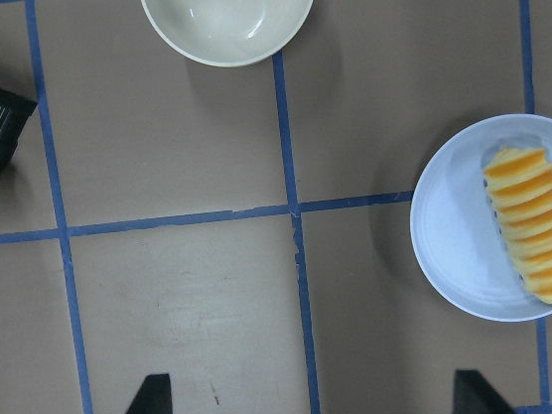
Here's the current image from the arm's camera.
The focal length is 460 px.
**Question:** How far to the left or right of where the gripper is pointing is the bread at (537, 225), in inches? Say it as you would aloud.
**Answer:** nine inches right

